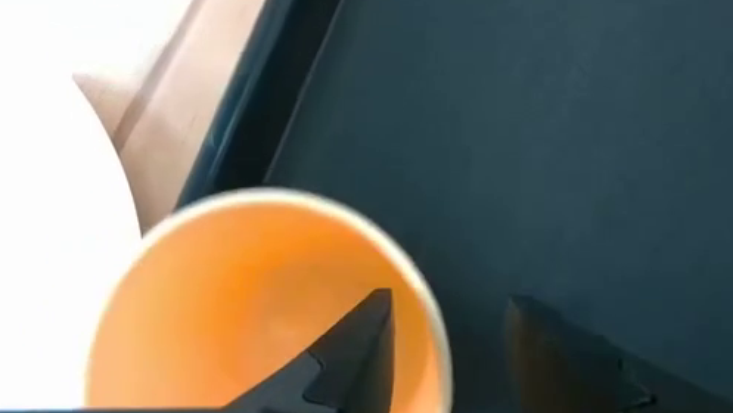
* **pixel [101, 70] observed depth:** 25.6 cm
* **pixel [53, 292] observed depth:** 23.4 cm
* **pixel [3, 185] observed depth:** 24.7 cm
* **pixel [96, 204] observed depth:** 24.1 cm
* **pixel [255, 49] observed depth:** 20.0 cm
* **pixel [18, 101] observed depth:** 25.6 cm
